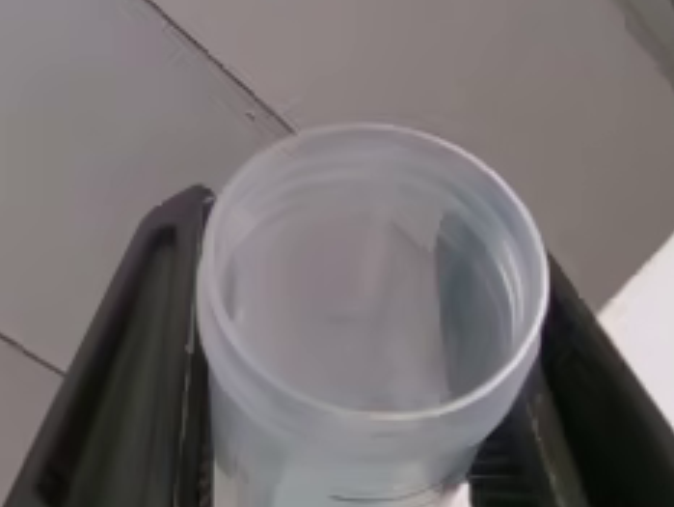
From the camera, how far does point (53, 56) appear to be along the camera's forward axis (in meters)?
0.960

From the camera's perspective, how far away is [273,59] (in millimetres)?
1017

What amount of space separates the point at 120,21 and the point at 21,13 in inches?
4.06

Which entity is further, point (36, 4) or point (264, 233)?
point (36, 4)

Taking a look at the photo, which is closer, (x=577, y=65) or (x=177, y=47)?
(x=577, y=65)

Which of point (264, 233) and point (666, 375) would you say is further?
point (666, 375)

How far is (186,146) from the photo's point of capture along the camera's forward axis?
1.060m

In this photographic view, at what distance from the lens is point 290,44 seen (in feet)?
3.250

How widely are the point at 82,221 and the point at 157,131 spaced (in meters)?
0.133

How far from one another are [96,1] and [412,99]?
1.143 ft

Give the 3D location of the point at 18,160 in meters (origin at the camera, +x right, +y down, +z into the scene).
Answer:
(-0.346, -0.101, 0.985)

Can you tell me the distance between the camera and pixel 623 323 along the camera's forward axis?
36.5 centimetres

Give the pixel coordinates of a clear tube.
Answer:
(357, 395)

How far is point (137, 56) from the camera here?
3.277 ft

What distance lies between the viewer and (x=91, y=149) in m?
1.014

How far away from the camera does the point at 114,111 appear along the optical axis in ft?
3.313

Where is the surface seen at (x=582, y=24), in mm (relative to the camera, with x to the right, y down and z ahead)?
(222, -209, 883)

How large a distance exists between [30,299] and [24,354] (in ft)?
0.238
